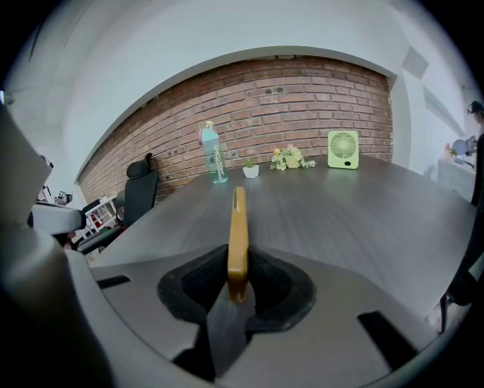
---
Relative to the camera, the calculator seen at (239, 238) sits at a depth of four inches.
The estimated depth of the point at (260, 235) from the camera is eight inches.
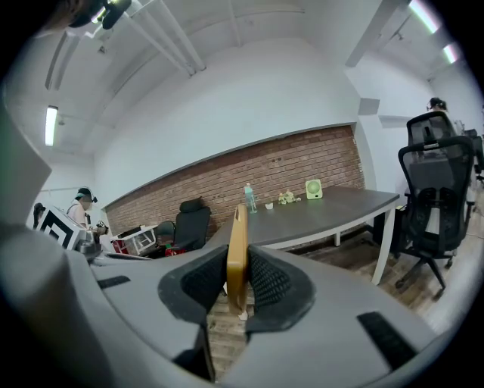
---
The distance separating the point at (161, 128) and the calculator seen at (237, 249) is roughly seventy-four inches.
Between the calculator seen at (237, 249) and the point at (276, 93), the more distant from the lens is the point at (276, 93).
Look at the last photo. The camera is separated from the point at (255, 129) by forty-four inches.
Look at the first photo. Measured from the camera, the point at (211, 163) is nineteen inches away.
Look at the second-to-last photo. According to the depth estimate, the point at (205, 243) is eight inches from the camera.
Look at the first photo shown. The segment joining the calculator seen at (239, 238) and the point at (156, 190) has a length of thirty-two inches.
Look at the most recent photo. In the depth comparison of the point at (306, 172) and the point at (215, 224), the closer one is the point at (306, 172).
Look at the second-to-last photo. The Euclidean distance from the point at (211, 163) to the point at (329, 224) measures eighteen inches.
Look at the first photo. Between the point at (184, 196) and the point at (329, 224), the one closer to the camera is the point at (329, 224).
